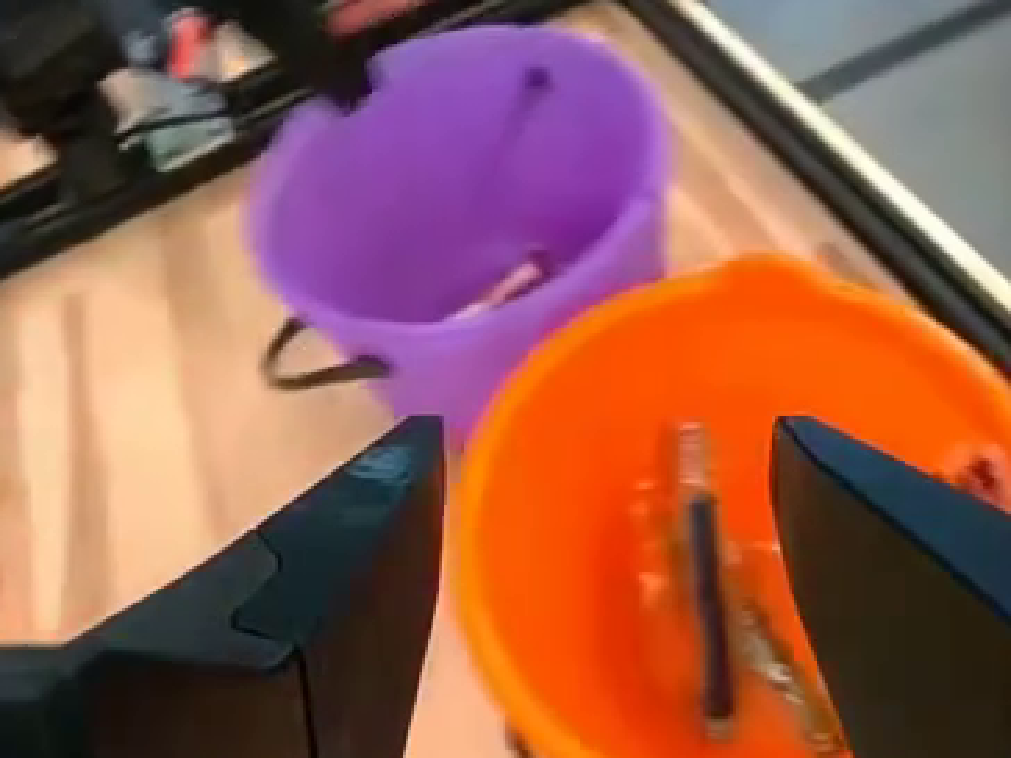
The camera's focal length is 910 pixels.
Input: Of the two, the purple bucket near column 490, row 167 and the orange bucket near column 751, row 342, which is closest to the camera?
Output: The orange bucket sits closer.
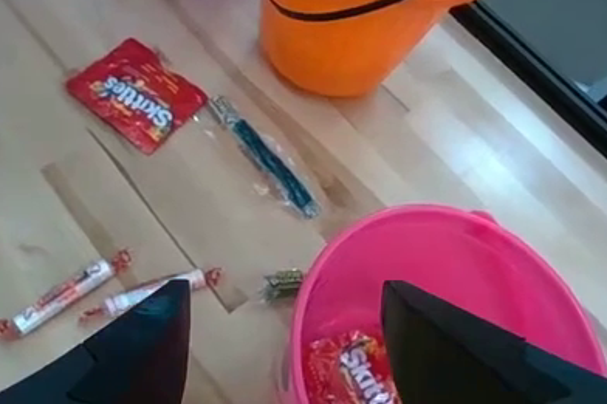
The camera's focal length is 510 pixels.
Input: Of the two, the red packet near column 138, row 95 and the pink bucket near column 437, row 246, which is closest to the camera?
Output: The pink bucket sits closer.
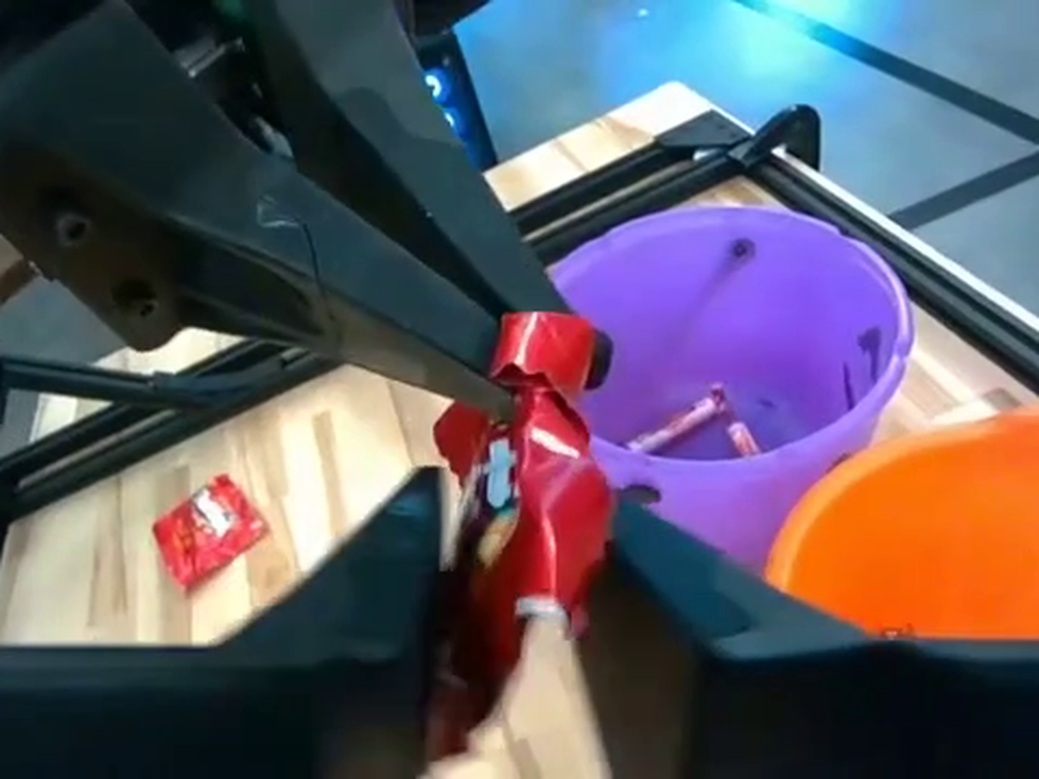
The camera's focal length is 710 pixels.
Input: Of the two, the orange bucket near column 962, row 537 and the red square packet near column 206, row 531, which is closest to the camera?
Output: The orange bucket sits closer.
